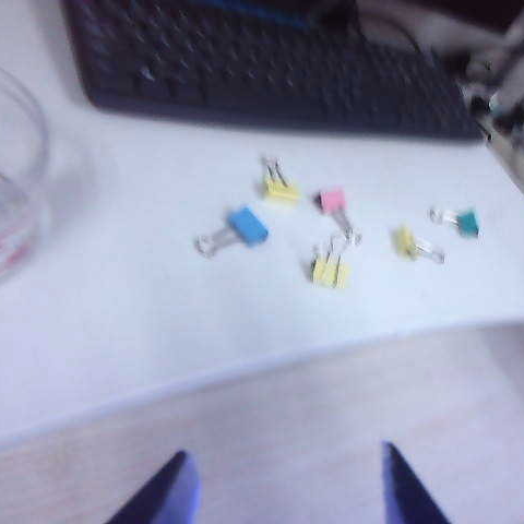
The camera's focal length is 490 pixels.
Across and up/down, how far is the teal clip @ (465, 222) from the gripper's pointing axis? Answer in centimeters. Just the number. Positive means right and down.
(12.7, 11.2)

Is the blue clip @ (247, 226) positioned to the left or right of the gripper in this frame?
left

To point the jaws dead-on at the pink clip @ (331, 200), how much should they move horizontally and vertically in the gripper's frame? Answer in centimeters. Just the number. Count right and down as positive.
(0.2, 6.5)

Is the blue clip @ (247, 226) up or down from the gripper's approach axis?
down

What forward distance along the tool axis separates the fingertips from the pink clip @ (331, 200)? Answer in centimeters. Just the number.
29.7

